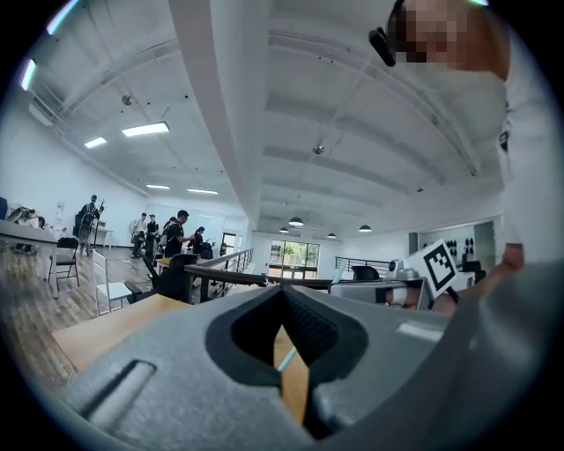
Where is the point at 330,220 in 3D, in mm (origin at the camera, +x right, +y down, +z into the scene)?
(2634, -167, 7042)

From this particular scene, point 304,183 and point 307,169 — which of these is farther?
point 304,183

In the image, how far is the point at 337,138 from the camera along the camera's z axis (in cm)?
265.3

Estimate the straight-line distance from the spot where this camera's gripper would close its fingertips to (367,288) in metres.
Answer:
0.115

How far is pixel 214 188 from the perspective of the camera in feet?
17.023

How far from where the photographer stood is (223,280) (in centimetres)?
92.4

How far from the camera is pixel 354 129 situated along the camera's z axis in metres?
2.265

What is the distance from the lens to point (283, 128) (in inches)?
100.98

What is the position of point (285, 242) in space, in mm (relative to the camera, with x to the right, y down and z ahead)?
(191, 920, 6356)

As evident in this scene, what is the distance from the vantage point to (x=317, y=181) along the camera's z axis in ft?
15.090

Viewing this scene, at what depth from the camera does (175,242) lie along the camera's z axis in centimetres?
217.9

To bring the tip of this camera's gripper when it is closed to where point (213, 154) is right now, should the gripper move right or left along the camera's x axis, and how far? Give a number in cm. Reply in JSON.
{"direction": "left", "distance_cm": 204.9}

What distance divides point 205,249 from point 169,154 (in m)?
3.262

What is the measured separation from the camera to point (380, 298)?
5.48 inches

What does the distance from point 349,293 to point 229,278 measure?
38.04 inches

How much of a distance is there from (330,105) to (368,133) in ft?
3.640

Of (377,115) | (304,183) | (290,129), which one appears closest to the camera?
(377,115)

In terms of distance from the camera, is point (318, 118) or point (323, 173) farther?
point (323, 173)

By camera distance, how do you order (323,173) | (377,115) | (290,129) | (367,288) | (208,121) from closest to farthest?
(367,288) → (208,121) → (377,115) → (290,129) → (323,173)

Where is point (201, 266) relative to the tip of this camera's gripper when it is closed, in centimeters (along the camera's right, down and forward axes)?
(-72.3, 32.7, 93.5)

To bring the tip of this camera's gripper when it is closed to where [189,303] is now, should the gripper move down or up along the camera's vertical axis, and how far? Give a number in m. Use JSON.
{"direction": "down", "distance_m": 0.602}

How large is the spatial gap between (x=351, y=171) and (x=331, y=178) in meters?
0.713

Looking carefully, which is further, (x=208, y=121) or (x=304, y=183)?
(x=304, y=183)

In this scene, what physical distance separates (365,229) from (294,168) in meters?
3.951

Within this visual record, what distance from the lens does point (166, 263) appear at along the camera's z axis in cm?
161.2

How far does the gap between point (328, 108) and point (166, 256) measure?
13.637ft

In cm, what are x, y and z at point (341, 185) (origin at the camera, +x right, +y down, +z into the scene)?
(221.7, -143.2, 461.4)
